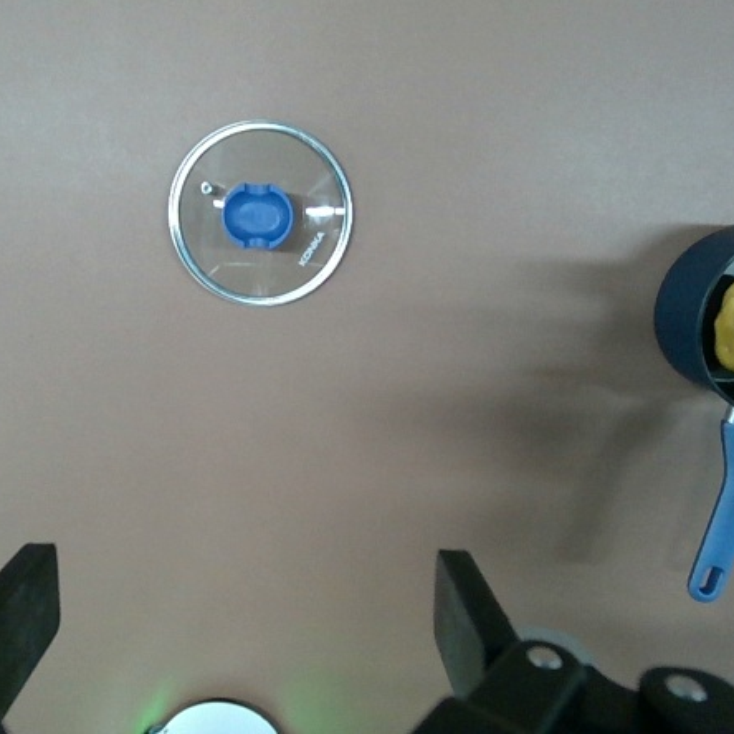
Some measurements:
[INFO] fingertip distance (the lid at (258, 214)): 42.7 cm
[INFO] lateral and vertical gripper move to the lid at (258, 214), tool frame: left by 1.6 cm; up by 14.0 cm
